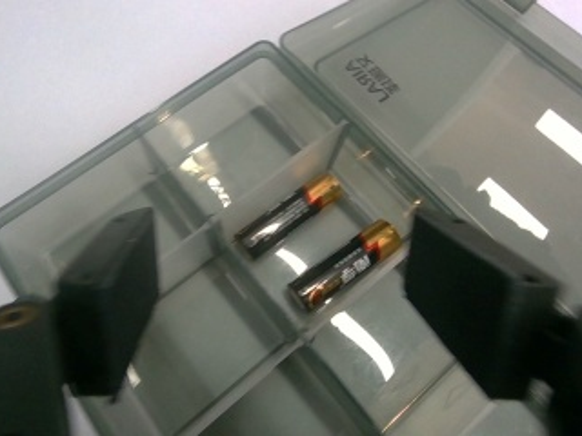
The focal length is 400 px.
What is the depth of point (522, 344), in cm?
6.5
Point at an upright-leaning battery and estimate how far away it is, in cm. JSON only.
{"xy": [262, 233], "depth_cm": 16.4}
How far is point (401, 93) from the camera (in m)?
0.196
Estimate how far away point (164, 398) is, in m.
0.154
